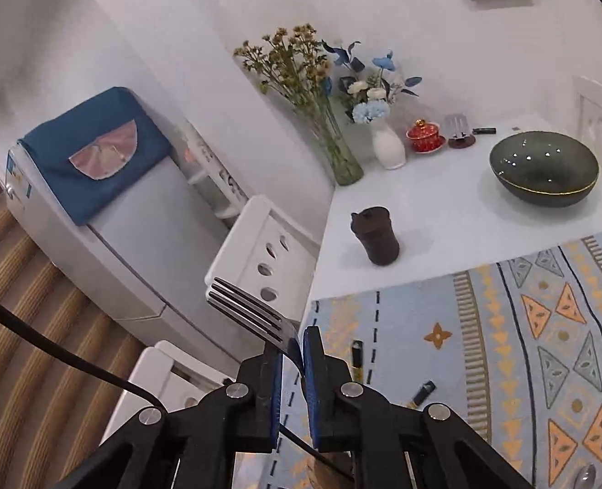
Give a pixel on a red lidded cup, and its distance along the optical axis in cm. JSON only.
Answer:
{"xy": [422, 134], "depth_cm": 71.7}

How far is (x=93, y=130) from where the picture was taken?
0.705 meters

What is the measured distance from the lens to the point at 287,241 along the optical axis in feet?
2.457

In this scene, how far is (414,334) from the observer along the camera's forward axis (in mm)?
382

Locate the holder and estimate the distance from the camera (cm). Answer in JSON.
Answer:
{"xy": [331, 483], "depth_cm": 18.2}

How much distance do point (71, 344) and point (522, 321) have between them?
62.40 inches

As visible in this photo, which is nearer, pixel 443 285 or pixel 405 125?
pixel 443 285

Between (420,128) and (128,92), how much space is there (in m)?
1.072

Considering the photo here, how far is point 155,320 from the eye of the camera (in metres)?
0.885

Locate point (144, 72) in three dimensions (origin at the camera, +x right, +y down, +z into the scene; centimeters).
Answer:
(-58.6, -68.1, 80.9)

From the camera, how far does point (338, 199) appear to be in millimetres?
826

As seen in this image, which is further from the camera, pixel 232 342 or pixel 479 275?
pixel 232 342

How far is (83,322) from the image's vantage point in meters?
1.032

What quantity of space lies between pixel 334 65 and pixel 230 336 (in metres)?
1.035

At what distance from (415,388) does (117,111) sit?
1182 millimetres

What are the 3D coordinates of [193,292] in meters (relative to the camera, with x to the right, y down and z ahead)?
(-0.396, 0.174, 0.975)

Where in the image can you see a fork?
(249, 310)

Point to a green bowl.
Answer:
(543, 169)

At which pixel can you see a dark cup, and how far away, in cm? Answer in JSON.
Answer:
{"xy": [377, 237], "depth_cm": 48.9}

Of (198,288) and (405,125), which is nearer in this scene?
(405,125)

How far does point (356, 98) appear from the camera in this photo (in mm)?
704

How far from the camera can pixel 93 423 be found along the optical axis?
2.828 feet
